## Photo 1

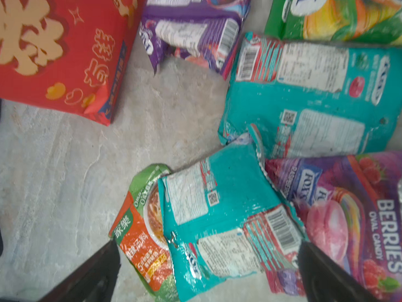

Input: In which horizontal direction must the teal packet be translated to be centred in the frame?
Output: left
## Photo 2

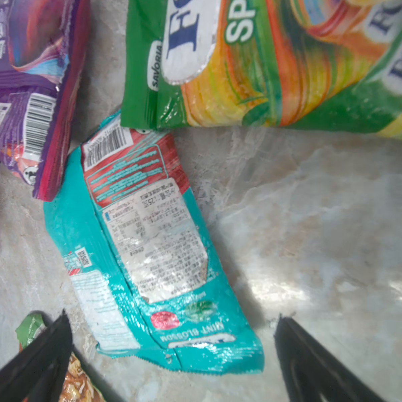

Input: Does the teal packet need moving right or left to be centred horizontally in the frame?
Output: right
